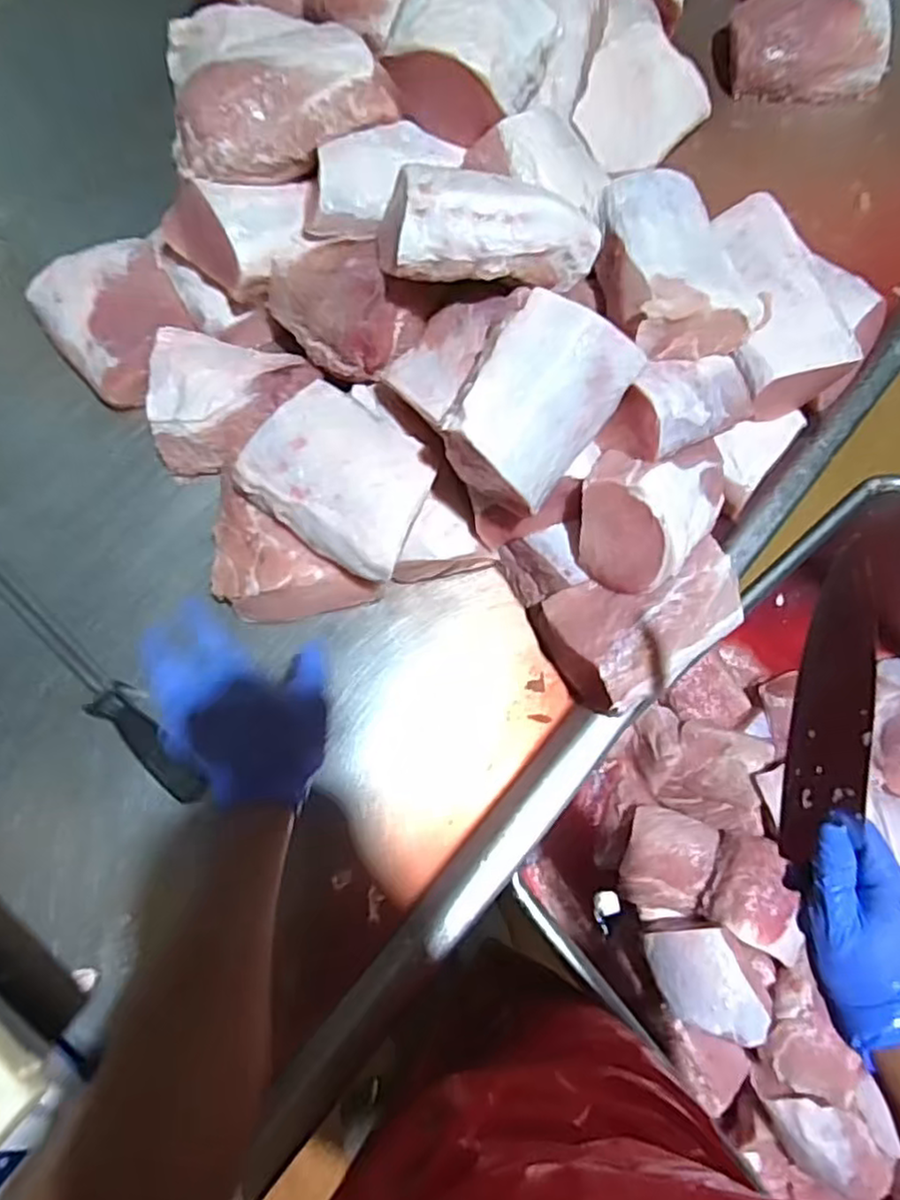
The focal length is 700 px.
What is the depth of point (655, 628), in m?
0.549
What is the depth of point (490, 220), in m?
0.515
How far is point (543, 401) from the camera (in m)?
0.498
